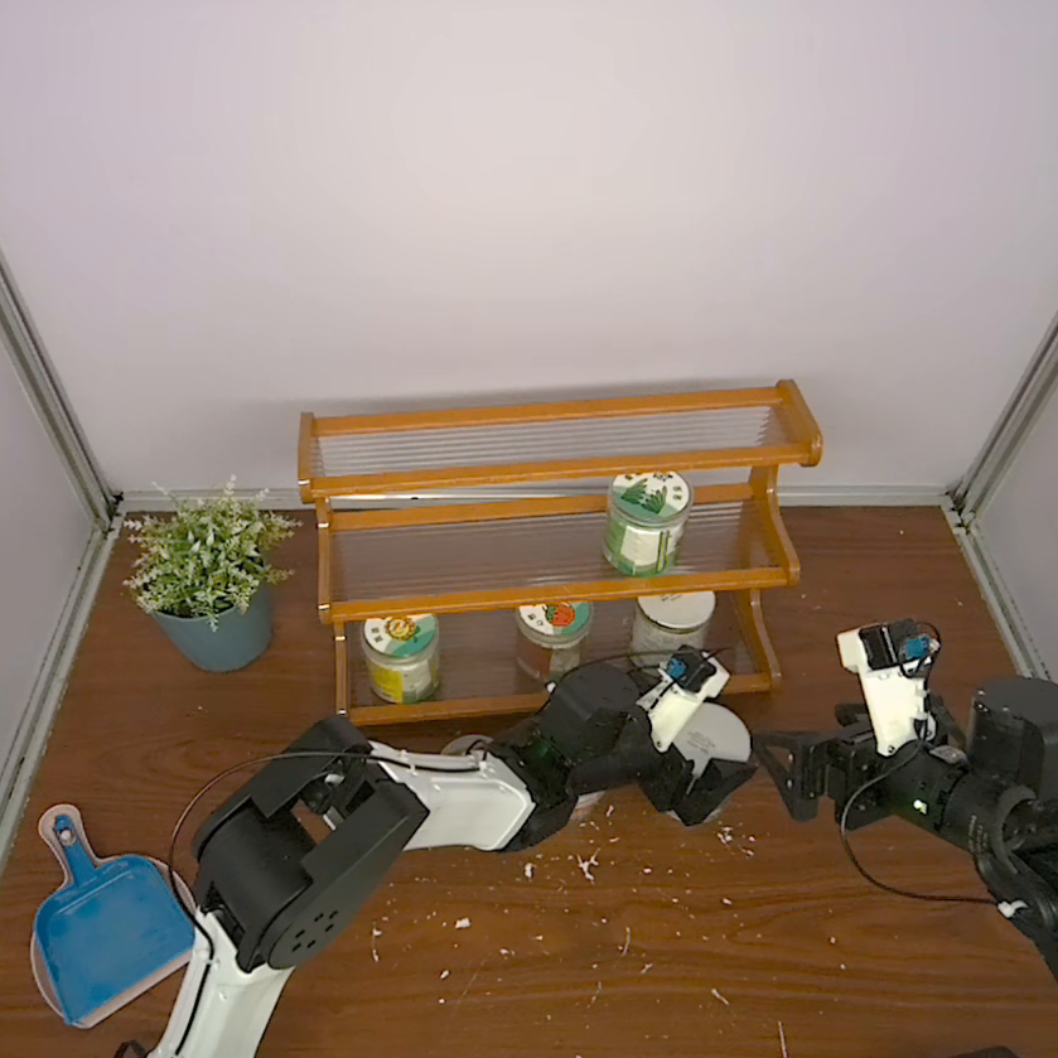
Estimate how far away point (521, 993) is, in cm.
83.6
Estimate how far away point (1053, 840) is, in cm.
54.6
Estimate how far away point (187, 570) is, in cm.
94.0
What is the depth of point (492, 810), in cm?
67.1
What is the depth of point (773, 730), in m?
0.694
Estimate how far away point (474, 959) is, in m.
0.851
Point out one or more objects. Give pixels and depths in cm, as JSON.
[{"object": "green tree lid jar", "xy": [643, 526], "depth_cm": 90.4}, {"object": "potted green plant", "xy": [206, 571], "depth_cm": 96.5}]
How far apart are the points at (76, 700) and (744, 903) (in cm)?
76.5
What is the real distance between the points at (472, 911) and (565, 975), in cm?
10.4
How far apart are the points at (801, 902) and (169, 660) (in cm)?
73.4
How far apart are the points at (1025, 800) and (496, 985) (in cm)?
49.4
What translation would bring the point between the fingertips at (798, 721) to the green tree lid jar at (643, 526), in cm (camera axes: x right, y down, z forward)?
-9.9, -16.9, 15.8
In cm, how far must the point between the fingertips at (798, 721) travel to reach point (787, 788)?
8.4
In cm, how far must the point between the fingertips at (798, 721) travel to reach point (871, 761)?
10.5
